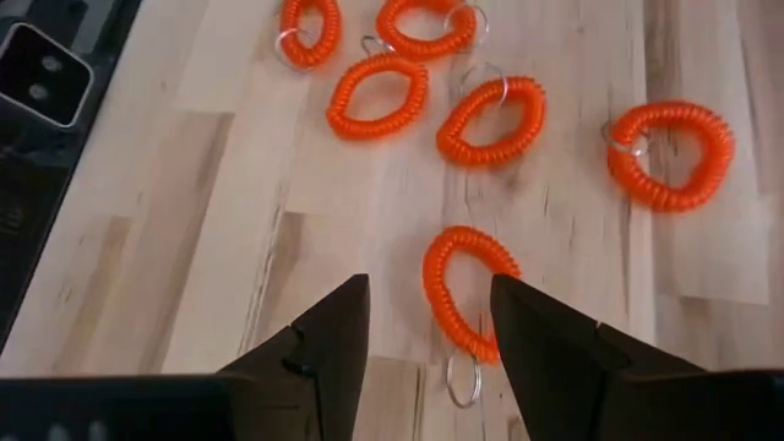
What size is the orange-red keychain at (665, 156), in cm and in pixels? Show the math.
Actual size ≈ 5.3 cm
Edges: (608, 156), (731, 156)
Size in pixels = 731 − 608 = 123 px
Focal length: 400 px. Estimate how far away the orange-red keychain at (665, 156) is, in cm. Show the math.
Distance from the camera = focal length × actual size / size in pixels = 400 × 5.3 / 123 = 17.2 cm
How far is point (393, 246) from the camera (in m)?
0.195
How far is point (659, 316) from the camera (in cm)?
16.7
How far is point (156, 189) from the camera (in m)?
0.228
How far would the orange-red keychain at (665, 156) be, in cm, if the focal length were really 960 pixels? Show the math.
Distance from the camera = focal length × actual size / size in pixels = 960 × 5.3 / 123 = 41.4 cm
